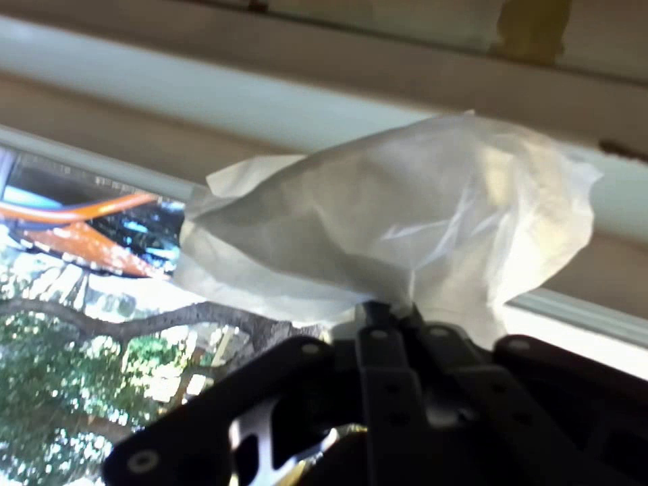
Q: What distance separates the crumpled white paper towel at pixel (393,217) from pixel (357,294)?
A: Going straight from the crumpled white paper towel at pixel (393,217) to pixel (357,294) covers 2.6 cm.
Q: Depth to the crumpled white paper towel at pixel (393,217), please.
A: In camera coordinates, the crumpled white paper towel at pixel (393,217) has a depth of 14.2 cm.
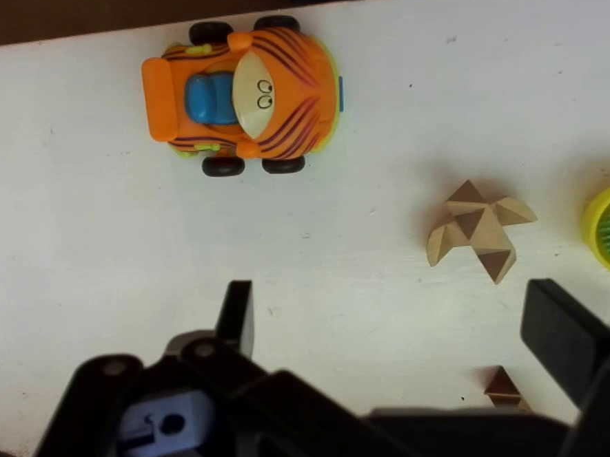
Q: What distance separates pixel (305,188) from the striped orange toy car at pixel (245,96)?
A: Going straight from pixel (305,188) to the striped orange toy car at pixel (245,96) covers 8.8 cm.
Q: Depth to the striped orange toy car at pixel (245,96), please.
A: In camera coordinates, the striped orange toy car at pixel (245,96) has a depth of 31.2 cm.
